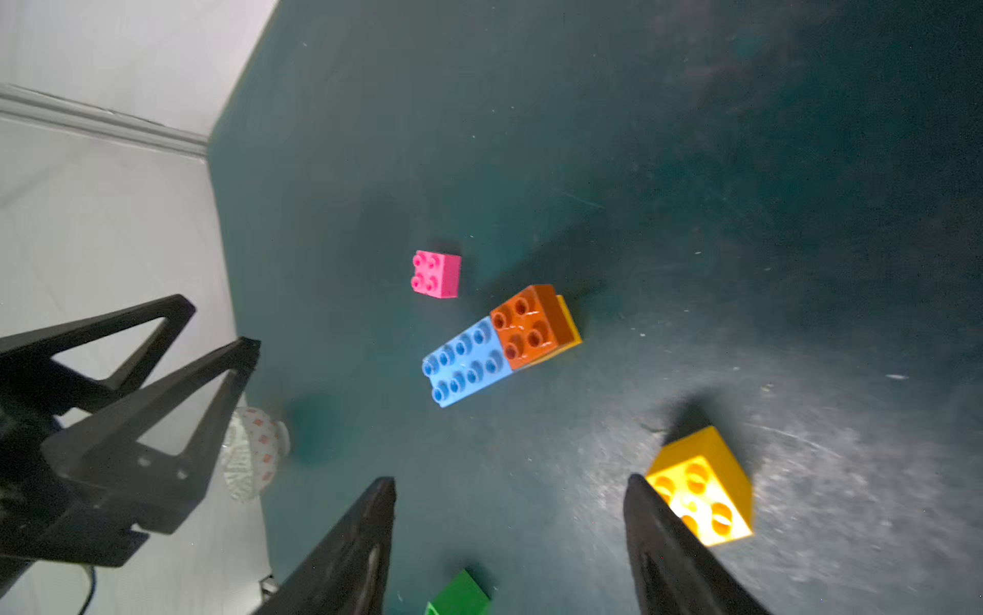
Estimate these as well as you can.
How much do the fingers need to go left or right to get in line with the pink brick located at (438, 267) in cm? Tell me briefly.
About 4.9 centimetres left.
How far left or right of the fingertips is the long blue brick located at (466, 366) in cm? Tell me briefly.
Estimate: 2.0 centimetres left.
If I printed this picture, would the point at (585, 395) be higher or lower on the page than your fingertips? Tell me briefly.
The point at (585, 395) is higher in the picture.
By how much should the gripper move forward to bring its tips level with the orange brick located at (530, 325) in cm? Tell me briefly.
Something like 9.0 centimetres.
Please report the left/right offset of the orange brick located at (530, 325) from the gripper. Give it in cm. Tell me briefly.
Close to 1.5 centimetres right.
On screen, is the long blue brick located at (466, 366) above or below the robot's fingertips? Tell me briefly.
The long blue brick located at (466, 366) appears above the robot's fingertips in the image.
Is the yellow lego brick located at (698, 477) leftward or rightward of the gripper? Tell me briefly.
My answer: right.
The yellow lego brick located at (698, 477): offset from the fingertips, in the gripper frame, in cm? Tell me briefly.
It's 8.5 centimetres right, 4.2 centimetres down and 4.0 centimetres forward.
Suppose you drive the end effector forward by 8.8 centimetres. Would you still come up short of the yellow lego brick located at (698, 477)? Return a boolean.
false
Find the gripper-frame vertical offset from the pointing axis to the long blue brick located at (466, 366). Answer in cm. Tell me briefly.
It's 3.3 centimetres down in the gripper's frame.
